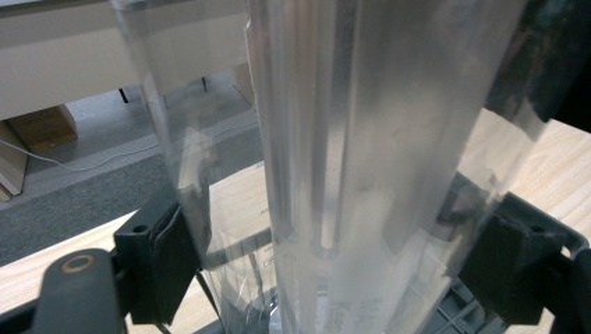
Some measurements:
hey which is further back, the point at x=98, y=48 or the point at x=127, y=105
the point at x=127, y=105
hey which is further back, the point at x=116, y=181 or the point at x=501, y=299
the point at x=116, y=181
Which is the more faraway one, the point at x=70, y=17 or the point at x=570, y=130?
the point at x=70, y=17
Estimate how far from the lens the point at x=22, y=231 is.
around 114.8 cm
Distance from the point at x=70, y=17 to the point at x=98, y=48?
around 12.8 cm
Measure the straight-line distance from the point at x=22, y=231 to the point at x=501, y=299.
around 154.8 cm
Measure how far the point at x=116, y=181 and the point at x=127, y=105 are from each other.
around 74.3 cm
